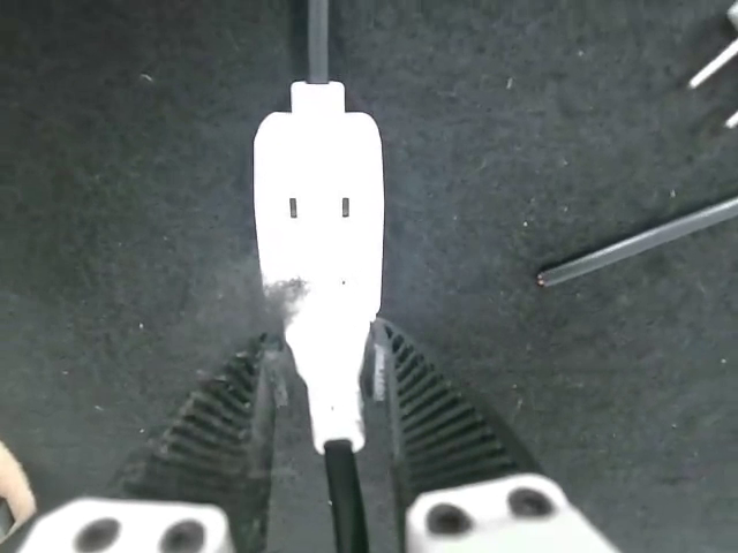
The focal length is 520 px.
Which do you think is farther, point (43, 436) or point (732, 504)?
point (732, 504)

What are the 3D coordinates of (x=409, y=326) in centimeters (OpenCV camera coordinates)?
(1.4, 1.7, 15.4)

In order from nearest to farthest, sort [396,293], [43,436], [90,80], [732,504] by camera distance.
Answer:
[90,80]
[396,293]
[43,436]
[732,504]

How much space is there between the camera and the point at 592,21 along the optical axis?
0.117m

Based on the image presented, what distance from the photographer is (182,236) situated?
5.50 inches

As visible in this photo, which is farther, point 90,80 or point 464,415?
point 90,80

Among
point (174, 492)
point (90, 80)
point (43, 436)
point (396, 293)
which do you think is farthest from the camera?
point (43, 436)

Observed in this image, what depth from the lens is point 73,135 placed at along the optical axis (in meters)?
0.127

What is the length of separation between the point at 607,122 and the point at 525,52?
0.090 feet

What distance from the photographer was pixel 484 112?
0.414ft

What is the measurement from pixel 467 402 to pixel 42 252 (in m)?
0.118

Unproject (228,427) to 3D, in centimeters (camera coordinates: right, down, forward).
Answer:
(-2.4, 2.9, 9.5)

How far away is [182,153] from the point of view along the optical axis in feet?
0.425

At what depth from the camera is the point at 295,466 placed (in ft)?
0.586

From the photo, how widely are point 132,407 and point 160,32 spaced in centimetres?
11.1

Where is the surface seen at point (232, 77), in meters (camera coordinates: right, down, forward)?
(-0.030, -0.044, 0.121)

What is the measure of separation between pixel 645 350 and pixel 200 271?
13.4 centimetres

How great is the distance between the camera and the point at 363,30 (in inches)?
4.62

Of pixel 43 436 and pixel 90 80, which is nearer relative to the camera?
pixel 90 80

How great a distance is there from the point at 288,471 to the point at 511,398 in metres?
0.079

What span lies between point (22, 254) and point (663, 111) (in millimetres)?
168

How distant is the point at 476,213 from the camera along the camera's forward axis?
13.8 cm

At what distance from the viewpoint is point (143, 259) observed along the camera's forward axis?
143 millimetres
